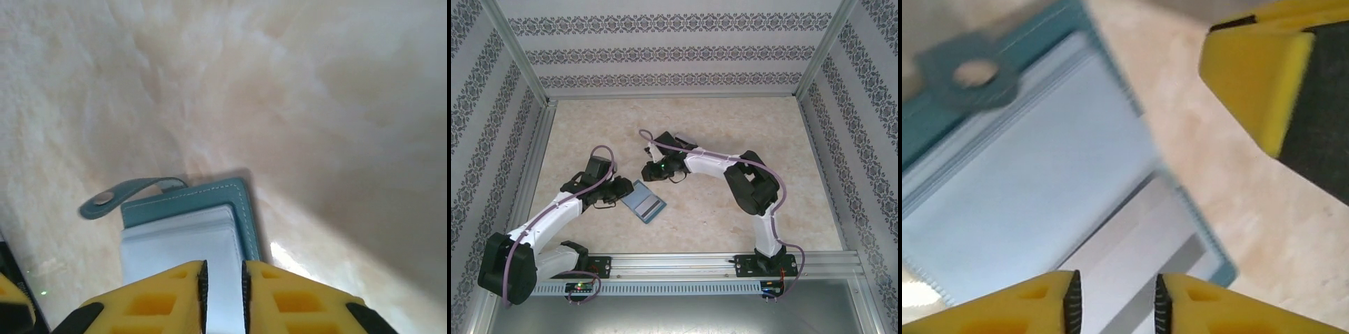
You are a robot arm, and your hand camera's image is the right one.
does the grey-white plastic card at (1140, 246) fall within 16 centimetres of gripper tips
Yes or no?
yes
